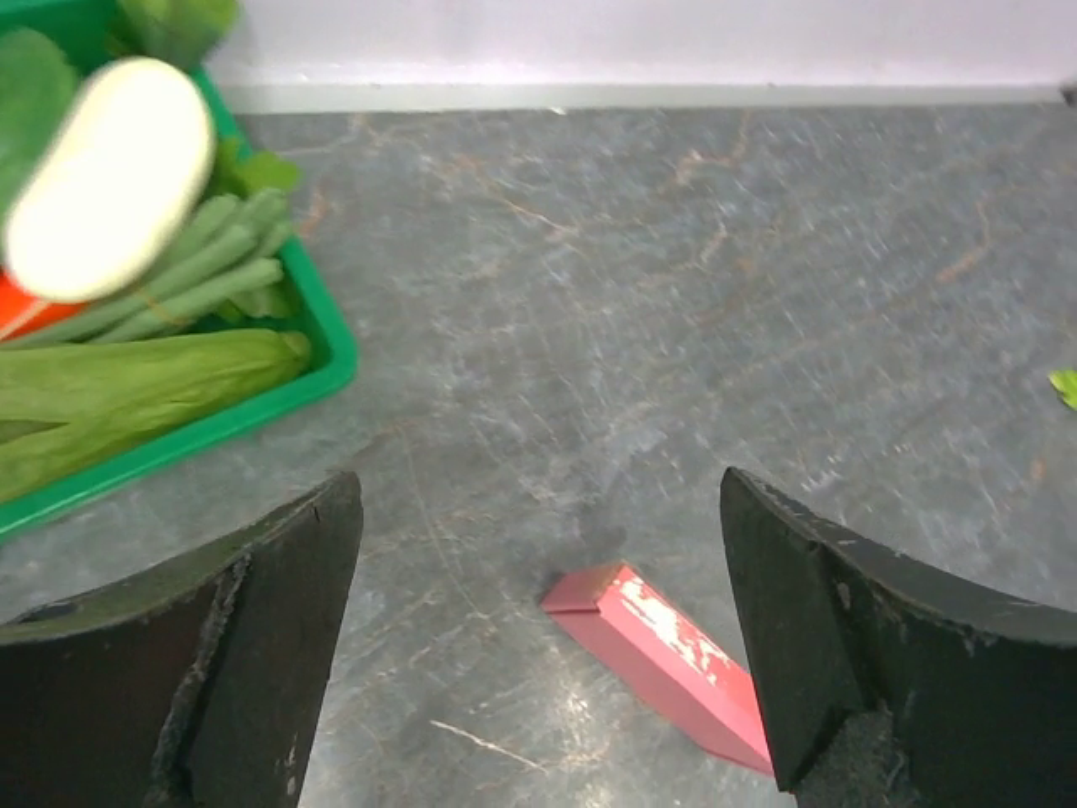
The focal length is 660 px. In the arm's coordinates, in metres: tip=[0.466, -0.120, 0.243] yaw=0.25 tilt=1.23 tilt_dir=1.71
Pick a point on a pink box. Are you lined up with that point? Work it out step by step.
Pink box: at (608, 606)
Where the gripper would land if it went straight down: (429, 579)
Error right in the picture ≈ 0.072 m
Error up in the picture ≈ -0.017 m
Picture right, in the arm's axes = (cos(yaw), sin(yaw)) = (cos(0.25), sin(0.25)) = (0.969, 0.247)
Picture up, in the arm's axes = (-sin(yaw), cos(yaw)) = (-0.247, 0.969)
Move = error right * picture right + error up * picture up = 0.072 * (0.969, 0.247) + (-0.017) * (-0.247, 0.969) = (0.074, 0.001) m
Goal = tip + move = (0.466, -0.120) + (0.074, 0.001) = (0.540, -0.119) m
Length of the move = sqrt(0.074^2 + 0.001^2) = 0.074 m
Lined up (within 0.02 m)? 0.074 >= 0.02, so no
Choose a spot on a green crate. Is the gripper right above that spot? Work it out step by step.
Green crate: at (88, 29)
Where the gripper would land if it went straight down: (429, 579)
Error right in the picture ≈ -0.186 m
Error up in the picture ≈ 0.248 m
Picture right, in the arm's axes = (cos(yaw), sin(yaw)) = (cos(0.25), sin(0.25)) = (0.969, 0.247)
Picture up, in the arm's axes = (-sin(yaw), cos(yaw)) = (-0.247, 0.969)
Move = error right * picture right + error up * picture up = -0.186 * (0.969, 0.247) + 0.248 * (-0.247, 0.969) = (-0.241, 0.194) m
Goal = tip + move = (0.466, -0.120) + (-0.241, 0.194) = (0.225, 0.074) m
Length of the move = sqrt((-0.241)^2 + 0.194^2) = 0.309 m
Lined up (within 0.02 m)? 0.309 >= 0.02, so no
